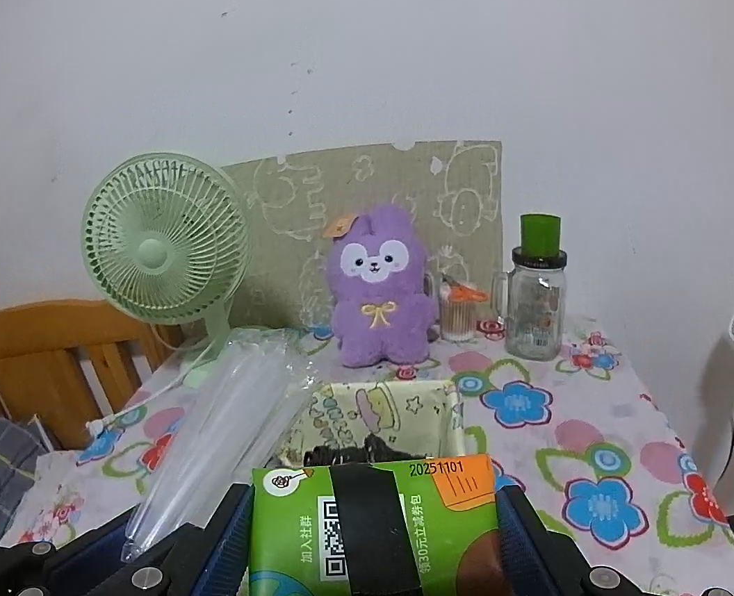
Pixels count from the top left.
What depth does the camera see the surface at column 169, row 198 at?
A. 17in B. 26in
A. 17in
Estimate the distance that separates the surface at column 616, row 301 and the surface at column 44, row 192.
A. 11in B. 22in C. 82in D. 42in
D. 42in
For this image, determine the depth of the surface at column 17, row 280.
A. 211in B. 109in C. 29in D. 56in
C. 29in
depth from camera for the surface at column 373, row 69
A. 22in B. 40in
A. 22in
